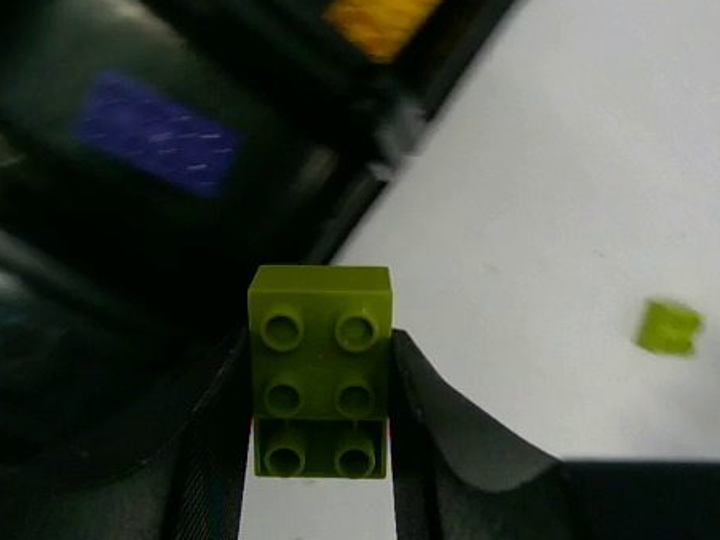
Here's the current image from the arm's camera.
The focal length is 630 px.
* **breadth of the blue-purple lego at [131, 122]:** 1.2 inches
* **the blue-purple lego at [131, 122] len:** 2.6 inches
* **the blue-purple lego at [131, 122] camera distance:** 10.4 inches
* **camera range to the small lime-green lego at [320, 318]:** 5.3 inches
